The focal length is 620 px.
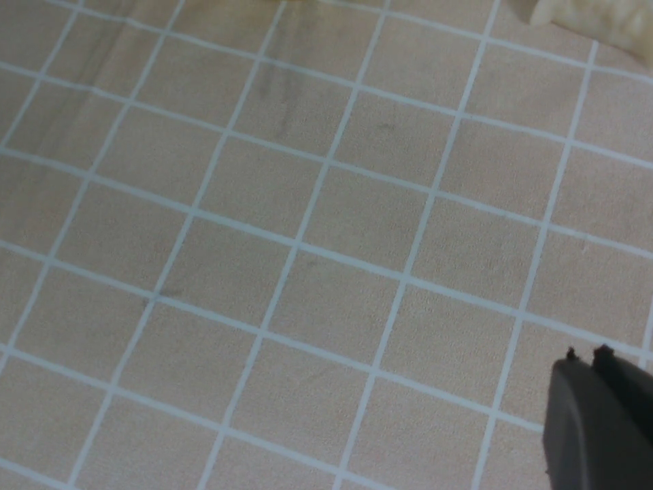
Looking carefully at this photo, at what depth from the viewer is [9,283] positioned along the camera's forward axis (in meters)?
0.272

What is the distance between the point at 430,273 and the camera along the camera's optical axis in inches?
10.08

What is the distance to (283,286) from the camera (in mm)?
260

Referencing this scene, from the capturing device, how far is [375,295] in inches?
10.05

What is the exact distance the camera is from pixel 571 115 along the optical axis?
0.893 feet

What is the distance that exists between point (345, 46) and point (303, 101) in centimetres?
3.4

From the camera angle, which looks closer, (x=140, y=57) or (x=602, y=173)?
(x=602, y=173)

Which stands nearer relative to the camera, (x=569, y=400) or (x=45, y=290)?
(x=569, y=400)

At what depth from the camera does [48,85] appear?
30.2 cm

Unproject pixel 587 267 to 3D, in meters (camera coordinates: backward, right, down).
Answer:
(-0.251, 0.106, 0.009)

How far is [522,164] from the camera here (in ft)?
0.876

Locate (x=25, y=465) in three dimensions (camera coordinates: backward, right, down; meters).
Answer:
(-0.247, -0.120, 0.088)

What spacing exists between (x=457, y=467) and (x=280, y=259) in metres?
0.109

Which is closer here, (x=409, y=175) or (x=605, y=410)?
(x=605, y=410)

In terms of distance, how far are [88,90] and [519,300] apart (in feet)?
0.722

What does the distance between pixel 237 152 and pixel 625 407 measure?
0.699ft

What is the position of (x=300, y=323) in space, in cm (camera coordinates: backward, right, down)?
(-25.5, -1.1, 3.3)

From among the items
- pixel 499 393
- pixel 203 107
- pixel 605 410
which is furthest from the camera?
pixel 203 107

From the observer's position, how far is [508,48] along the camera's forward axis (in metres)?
0.285

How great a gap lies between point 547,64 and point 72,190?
22.3 cm

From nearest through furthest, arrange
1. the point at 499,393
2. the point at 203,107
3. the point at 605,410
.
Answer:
the point at 605,410 → the point at 499,393 → the point at 203,107

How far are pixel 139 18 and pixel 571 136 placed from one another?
213mm

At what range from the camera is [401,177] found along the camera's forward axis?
271 mm
